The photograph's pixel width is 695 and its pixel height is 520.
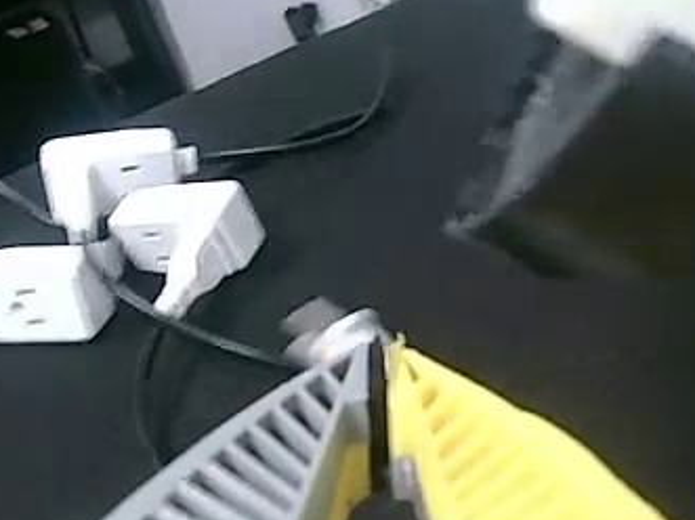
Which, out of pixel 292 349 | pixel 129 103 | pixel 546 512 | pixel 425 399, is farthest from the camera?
pixel 129 103

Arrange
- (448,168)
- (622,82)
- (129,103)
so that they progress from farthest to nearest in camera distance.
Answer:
(129,103) > (448,168) > (622,82)

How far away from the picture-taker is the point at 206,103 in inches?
18.65

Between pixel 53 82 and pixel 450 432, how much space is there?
1.588 meters

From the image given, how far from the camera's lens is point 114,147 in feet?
1.267

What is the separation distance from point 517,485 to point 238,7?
5.293 feet

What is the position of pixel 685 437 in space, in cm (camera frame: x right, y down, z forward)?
(9.2, 4.9, 25.7)

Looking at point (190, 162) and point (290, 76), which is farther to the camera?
point (290, 76)

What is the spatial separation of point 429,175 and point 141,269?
0.117 meters

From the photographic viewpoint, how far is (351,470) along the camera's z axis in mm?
113

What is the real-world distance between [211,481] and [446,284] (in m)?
0.236

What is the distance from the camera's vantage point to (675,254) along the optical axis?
90 millimetres

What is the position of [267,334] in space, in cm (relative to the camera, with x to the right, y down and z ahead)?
(-2.7, 2.5, 33.1)

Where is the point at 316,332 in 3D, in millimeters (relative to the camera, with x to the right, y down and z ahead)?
(-10, 24, 319)

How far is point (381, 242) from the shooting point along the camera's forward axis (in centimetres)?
35.6

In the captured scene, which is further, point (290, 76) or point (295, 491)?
point (290, 76)

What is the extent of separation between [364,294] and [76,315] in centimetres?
10.0

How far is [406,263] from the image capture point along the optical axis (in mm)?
343

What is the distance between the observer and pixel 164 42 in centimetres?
161.5

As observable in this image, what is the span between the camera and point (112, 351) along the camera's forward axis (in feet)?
1.131

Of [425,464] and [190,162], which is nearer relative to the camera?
[425,464]

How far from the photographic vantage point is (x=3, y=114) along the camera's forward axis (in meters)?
1.533

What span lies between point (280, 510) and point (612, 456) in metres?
0.184
